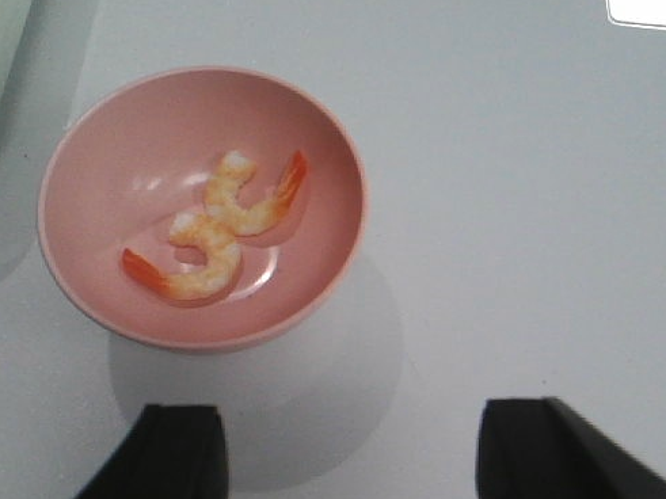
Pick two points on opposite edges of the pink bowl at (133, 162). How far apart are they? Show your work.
Actual size ≈ 13.1 cm
Edges: (38, 209), (364, 209)
Size in pixels = 364 − 38 = 326 px
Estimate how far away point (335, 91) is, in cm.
37.8
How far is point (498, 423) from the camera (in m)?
0.102
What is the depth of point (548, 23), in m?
0.408
